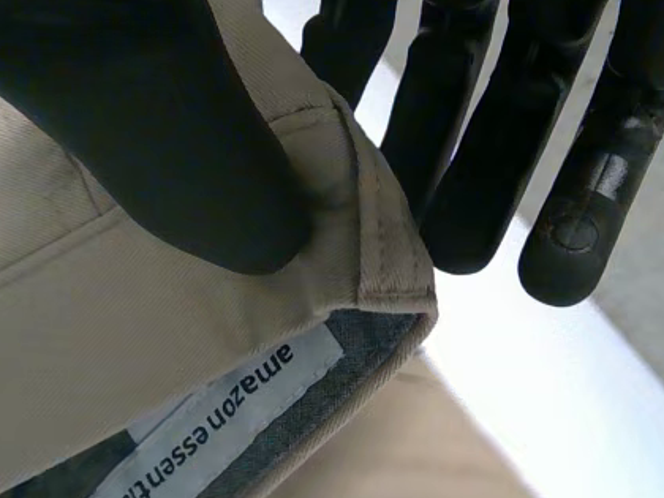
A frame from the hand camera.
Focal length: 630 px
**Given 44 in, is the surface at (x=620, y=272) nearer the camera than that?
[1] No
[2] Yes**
2

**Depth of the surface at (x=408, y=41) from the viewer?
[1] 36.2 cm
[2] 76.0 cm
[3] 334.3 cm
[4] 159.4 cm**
2

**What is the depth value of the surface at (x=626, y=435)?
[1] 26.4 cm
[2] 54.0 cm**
2

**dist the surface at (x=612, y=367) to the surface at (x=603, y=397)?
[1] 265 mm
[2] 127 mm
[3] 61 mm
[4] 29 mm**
3

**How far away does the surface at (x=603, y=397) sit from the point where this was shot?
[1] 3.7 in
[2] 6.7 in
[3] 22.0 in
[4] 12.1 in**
3

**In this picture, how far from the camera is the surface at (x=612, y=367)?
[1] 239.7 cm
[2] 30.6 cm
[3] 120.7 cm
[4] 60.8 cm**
4

